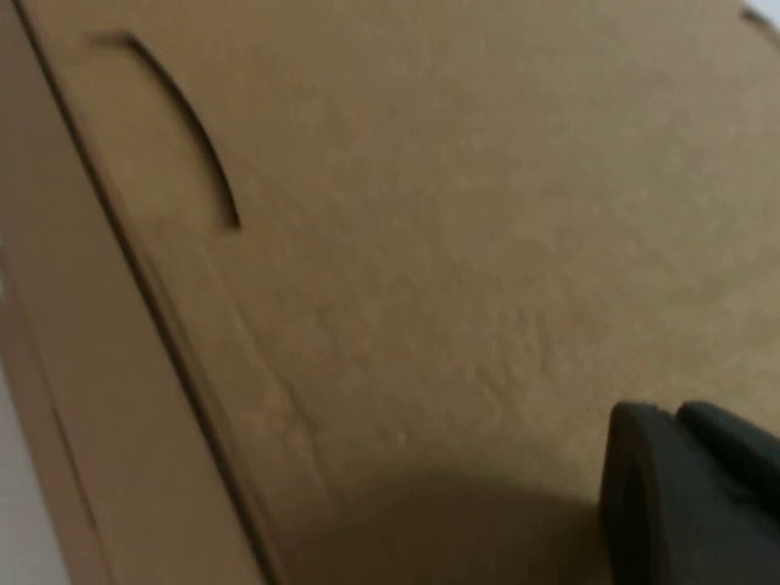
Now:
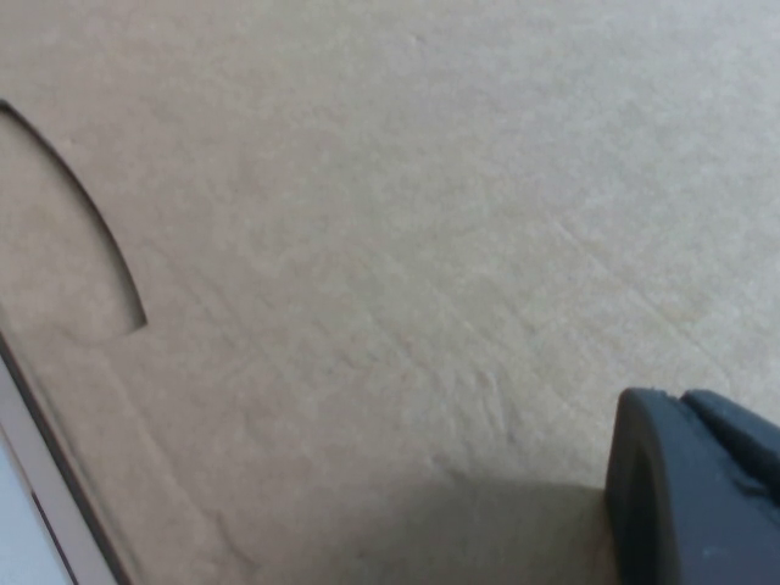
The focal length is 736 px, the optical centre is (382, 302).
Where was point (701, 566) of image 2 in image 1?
on the gripper
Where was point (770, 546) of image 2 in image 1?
on the gripper
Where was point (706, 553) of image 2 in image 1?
on the gripper
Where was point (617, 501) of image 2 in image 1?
on the gripper
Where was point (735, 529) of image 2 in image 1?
on the gripper
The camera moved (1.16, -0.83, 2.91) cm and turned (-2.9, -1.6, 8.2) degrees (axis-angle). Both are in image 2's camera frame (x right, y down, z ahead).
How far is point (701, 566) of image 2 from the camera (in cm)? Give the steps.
In image 1: it moves with the camera, so can't triangulate
Depth by eye: about 7.3 cm
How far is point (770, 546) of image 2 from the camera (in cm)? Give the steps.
In image 1: it moves with the camera, so can't triangulate
Depth by eye: about 7.7 cm
